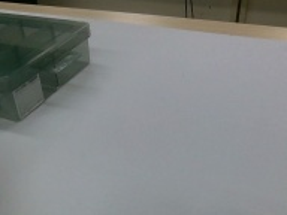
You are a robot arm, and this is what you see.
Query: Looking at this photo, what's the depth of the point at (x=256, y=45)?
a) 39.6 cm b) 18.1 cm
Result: a)
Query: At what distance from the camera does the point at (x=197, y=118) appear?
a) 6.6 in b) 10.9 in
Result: b)
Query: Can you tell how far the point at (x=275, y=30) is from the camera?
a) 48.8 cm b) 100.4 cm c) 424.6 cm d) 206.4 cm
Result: a)
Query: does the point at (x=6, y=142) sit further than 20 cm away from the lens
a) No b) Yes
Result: b)
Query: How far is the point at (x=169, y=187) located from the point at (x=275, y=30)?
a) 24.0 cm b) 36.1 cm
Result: b)
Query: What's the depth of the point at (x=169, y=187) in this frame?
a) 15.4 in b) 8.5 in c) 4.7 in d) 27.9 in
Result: b)
